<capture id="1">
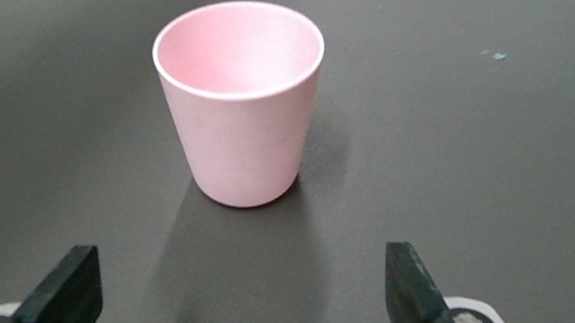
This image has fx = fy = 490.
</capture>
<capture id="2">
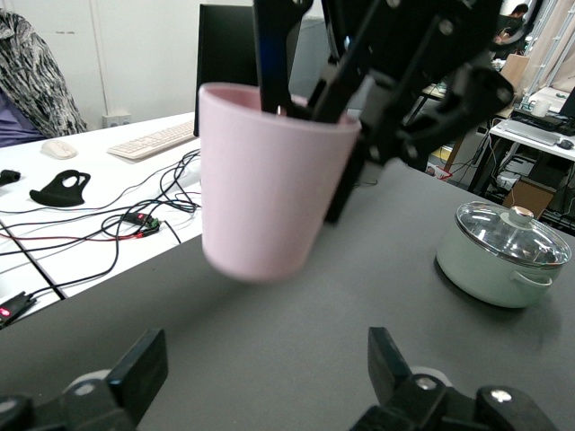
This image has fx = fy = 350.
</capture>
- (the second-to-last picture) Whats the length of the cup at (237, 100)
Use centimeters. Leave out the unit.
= 10.0
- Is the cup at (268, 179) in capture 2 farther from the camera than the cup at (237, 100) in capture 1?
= nope
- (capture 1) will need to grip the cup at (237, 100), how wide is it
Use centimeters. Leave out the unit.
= 6.9
